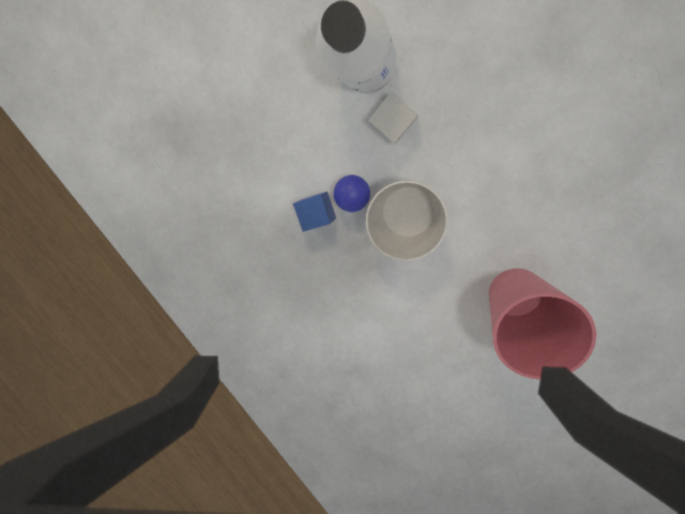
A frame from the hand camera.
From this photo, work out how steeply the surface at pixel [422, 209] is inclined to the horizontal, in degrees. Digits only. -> 0
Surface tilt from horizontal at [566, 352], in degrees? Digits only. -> 83
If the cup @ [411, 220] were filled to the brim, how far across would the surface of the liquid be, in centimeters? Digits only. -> 7.4
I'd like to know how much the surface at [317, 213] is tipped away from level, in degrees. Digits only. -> 0
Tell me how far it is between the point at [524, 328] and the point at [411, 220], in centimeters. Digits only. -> 16.5
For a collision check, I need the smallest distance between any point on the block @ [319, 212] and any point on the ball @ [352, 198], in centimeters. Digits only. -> 1.0
